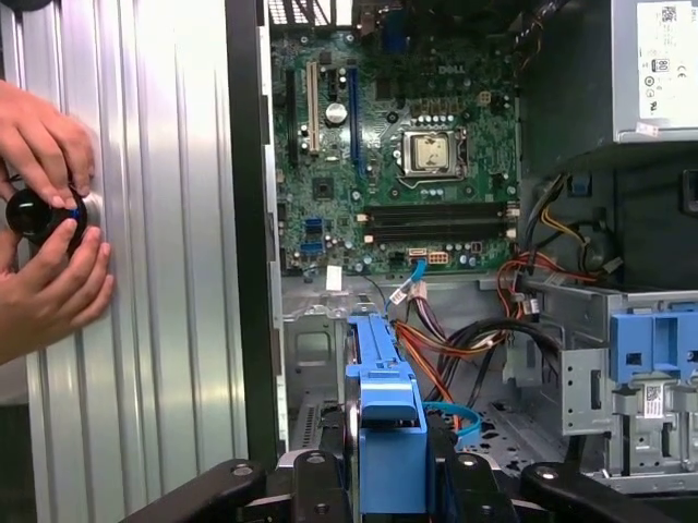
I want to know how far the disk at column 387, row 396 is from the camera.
136 mm.
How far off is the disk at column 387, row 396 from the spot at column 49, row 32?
514 mm.
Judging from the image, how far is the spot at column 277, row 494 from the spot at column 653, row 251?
420 mm.
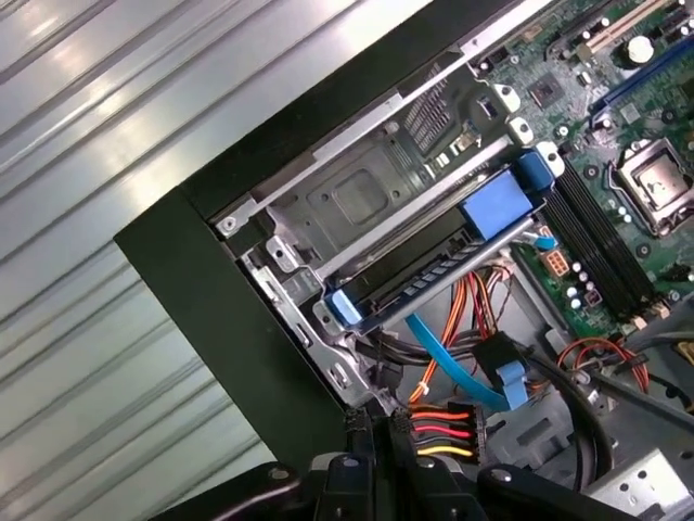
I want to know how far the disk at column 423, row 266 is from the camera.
200 mm.
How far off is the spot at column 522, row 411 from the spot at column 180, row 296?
244 mm.
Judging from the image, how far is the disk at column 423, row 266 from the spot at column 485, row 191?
44 mm.
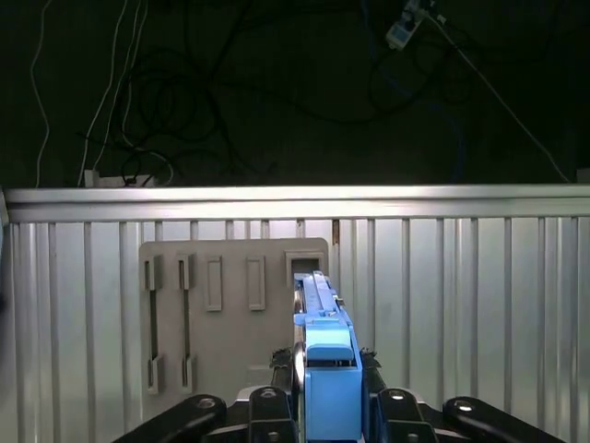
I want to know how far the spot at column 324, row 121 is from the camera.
1236 mm.
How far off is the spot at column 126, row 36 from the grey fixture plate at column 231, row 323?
1225 mm.
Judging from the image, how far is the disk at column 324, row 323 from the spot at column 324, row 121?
1156 mm.
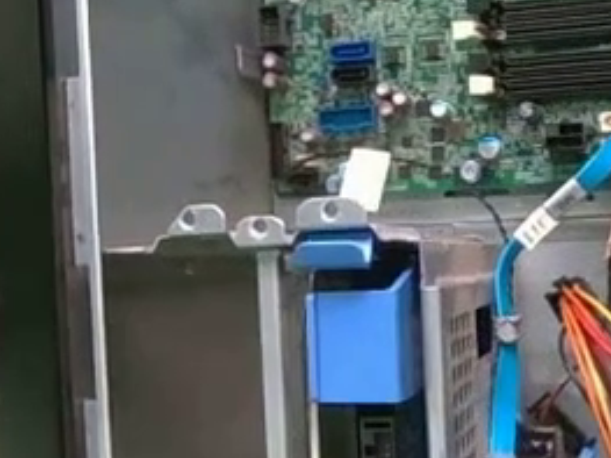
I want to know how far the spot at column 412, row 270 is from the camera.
222 mm.
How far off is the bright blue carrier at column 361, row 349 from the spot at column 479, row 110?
161 mm.
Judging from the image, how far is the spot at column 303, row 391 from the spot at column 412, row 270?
41 mm.
